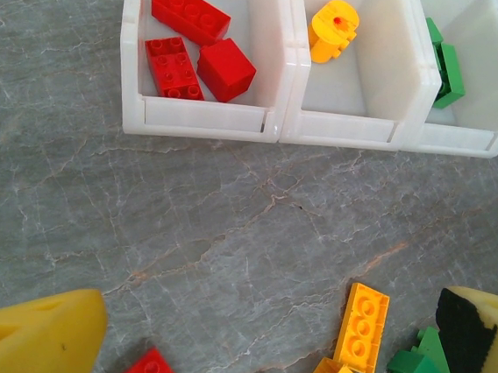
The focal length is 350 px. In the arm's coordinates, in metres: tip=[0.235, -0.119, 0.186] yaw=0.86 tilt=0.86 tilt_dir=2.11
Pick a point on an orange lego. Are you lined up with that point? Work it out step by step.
Orange lego: at (358, 346)
Going straight down, the gripper lands at: (186, 305)
Offset right in the image ~ 0.133 m
Offset up in the image ~ -0.032 m
Image right, in the arm's axes = (cos(yaw), sin(yaw)) = (cos(0.86), sin(0.86)) = (0.652, 0.758)
Image up, in the arm's axes = (-sin(yaw), cos(yaw)) = (-0.758, 0.652)
Move = offset right * image right + offset up * image up = 0.133 * (0.652, 0.758) + (-0.032) * (-0.758, 0.652) = (0.111, 0.080) m
Target = tip + move = (0.235, -0.119) + (0.111, 0.080) = (0.346, -0.039) m
Distance to move = sqrt(0.111**2 + 0.080**2) = 0.137 m
Lined up (within 0.02 m)? 0.137 >= 0.02, so no
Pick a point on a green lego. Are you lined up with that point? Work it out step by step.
Green lego: at (412, 369)
Going straight down, the gripper lands at: (186, 305)
Offset right in the image ~ 0.168 m
Offset up in the image ~ -0.048 m
Image right, in the arm's axes = (cos(yaw), sin(yaw)) = (cos(0.86), sin(0.86)) = (0.652, 0.758)
Image up, in the arm's axes = (-sin(yaw), cos(yaw)) = (-0.758, 0.652)
Move = offset right * image right + offset up * image up = 0.168 * (0.652, 0.758) + (-0.048) * (-0.758, 0.652) = (0.146, 0.096) m
Target = tip + move = (0.235, -0.119) + (0.146, 0.096) = (0.381, -0.023) m
Distance to move = sqrt(0.146**2 + 0.096**2) = 0.175 m
Lined up (within 0.02 m)? 0.175 >= 0.02, so no
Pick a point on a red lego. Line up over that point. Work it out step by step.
Red lego: at (176, 7)
Going straight down, the gripper lands at: (186, 305)
Offset right in the image ~ -0.029 m
Offset up in the image ~ 0.245 m
Image right, in the arm's axes = (cos(yaw), sin(yaw)) = (cos(0.86), sin(0.86)) = (0.652, 0.758)
Image up, in the arm's axes = (-sin(yaw), cos(yaw)) = (-0.758, 0.652)
Move = offset right * image right + offset up * image up = -0.029 * (0.652, 0.758) + 0.245 * (-0.758, 0.652) = (-0.205, 0.138) m
Target = tip + move = (0.235, -0.119) + (-0.205, 0.138) = (0.030, 0.019) m
Distance to move = sqrt((-0.205)**2 + 0.138**2) = 0.247 m
Lined up before the move (within 0.02 m)? 0.247 >= 0.02, so no
